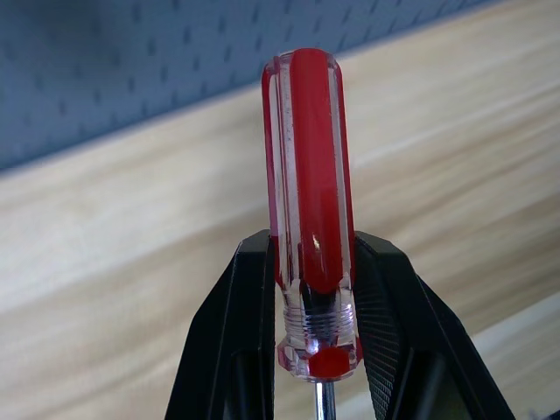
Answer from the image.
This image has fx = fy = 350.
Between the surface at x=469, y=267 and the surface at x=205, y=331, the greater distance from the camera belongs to the surface at x=469, y=267.
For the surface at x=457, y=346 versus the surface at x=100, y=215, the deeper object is the surface at x=100, y=215.
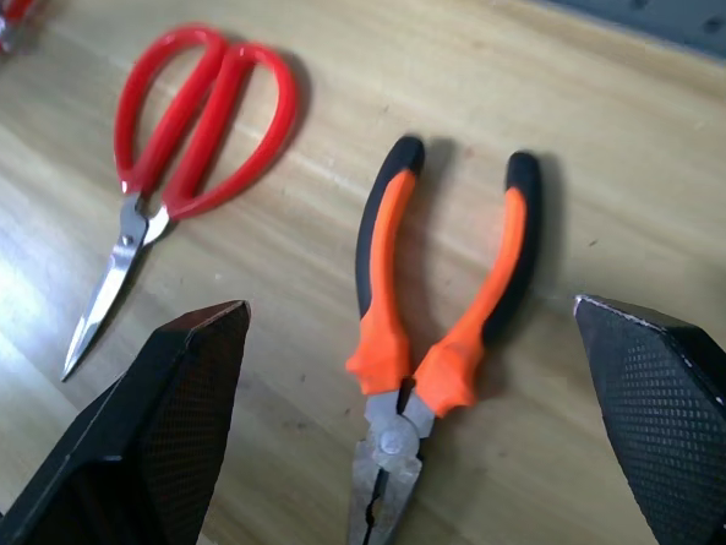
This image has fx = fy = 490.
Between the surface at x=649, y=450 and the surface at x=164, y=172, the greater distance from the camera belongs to the surface at x=164, y=172.
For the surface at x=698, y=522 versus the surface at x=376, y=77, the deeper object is the surface at x=376, y=77.
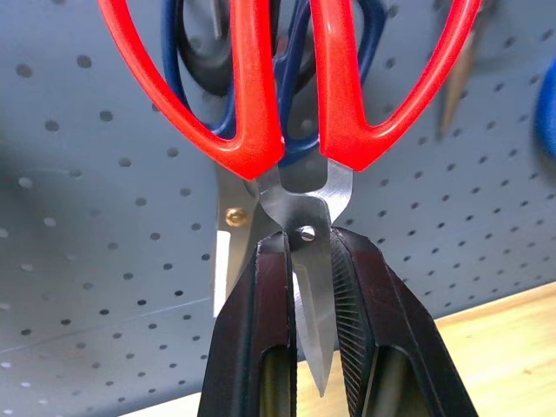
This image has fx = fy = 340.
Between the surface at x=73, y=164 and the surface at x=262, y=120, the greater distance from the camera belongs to the surface at x=73, y=164.
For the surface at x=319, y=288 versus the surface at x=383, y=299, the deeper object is the surface at x=319, y=288.
